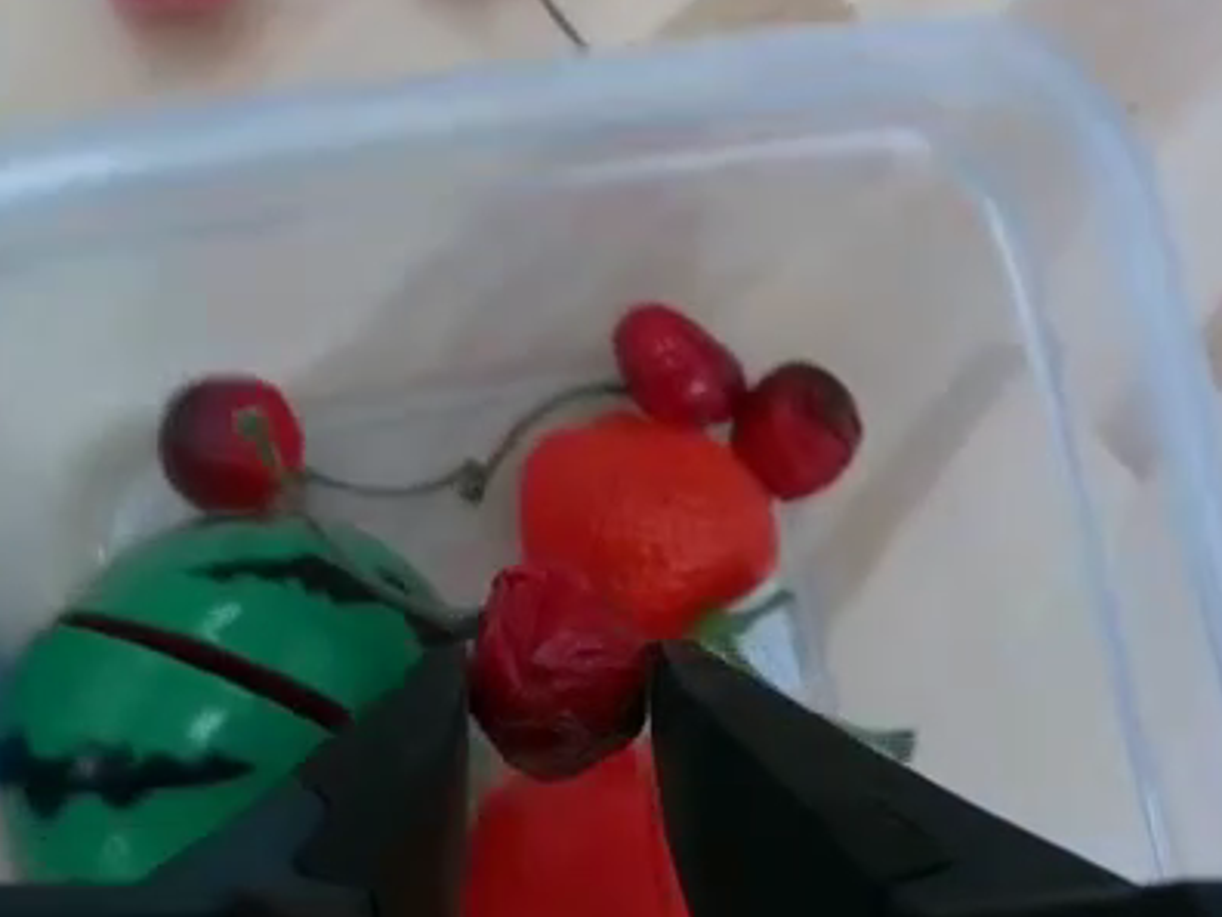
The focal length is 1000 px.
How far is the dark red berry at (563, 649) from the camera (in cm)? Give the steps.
Real size: about 2.2 cm
Endpoints: (538, 775), (578, 579)
Apparent size = sqrt((578 - 538)^2 + (775 - 579)^2) = 200 px
Depth = focal length * real size / apparent size = 1000 * 2.2 / 200 = 11.0 cm
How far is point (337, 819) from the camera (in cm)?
6.6
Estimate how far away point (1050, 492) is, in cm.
19.6
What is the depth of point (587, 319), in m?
0.183
